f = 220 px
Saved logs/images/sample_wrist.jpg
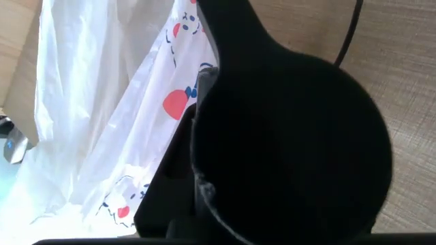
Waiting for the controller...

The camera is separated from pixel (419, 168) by 14.0 cm.
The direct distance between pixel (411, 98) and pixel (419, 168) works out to 4.6 cm.
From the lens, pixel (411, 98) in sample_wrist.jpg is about 14.6 cm away.
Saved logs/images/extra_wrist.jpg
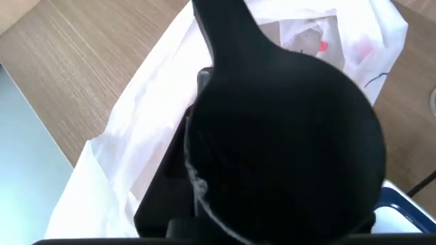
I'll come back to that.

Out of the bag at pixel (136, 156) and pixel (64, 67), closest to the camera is the bag at pixel (136, 156).
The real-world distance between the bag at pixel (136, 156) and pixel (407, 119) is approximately 29.7 cm.
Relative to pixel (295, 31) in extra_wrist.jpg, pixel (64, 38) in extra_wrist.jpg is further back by 8.6 cm.
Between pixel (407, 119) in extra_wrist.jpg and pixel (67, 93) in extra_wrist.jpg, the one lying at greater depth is pixel (67, 93) in extra_wrist.jpg.
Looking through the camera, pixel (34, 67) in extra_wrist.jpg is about 33.4 cm away.
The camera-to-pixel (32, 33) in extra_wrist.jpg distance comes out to 35.7 cm.
